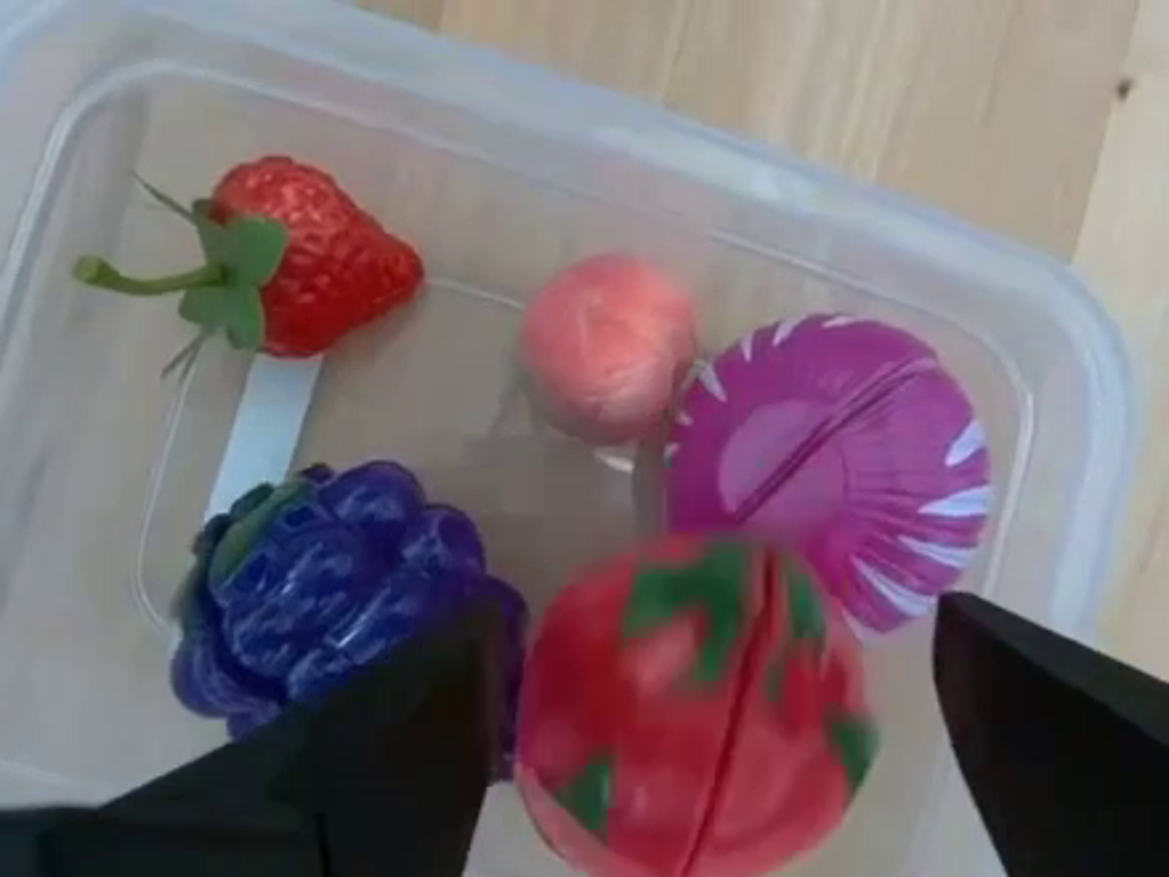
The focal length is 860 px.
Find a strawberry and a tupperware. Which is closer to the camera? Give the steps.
Strawberry: pixel (306, 269), depth ≈ 13.4 cm
Tupperware: pixel (11, 469), depth ≈ 15.5 cm
Comparison: 13.4 < 15.5
Closer: strawberry
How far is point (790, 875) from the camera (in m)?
0.174
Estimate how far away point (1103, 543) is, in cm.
18.5
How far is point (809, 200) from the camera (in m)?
0.176
